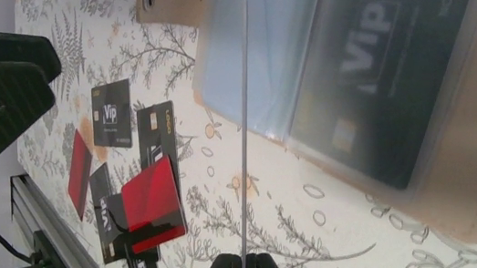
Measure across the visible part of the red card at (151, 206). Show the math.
Real span ≈ 5.3 cm
Endpoints: (144, 171), (160, 244)
Span in pixels = √((160 - 144)² + (244 - 171)²) = 75 px
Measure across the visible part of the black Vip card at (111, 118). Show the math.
Real span ≈ 5.3 cm
Endpoints: (109, 84), (113, 146)
Span in pixels = √((113 - 109)² + (146 - 84)²) = 62 px
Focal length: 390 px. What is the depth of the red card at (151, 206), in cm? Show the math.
Distance from the camera = focal length × real span / span in pixels = 390 × 5.3 / 75 = 27.6 cm
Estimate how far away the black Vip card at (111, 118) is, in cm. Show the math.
Distance from the camera = focal length × real span / span in pixels = 390 × 5.3 / 62 = 33.3 cm
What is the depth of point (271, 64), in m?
0.17
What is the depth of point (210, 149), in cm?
22.2
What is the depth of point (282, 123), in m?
0.16
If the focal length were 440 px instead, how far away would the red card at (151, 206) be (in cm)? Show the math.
Distance from the camera = focal length × real span / span in pixels = 440 × 5.3 / 75 = 31.1 cm
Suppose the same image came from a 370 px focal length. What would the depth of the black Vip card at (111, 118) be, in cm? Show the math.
Distance from the camera = focal length × real span / span in pixels = 370 × 5.3 / 62 = 31.6 cm
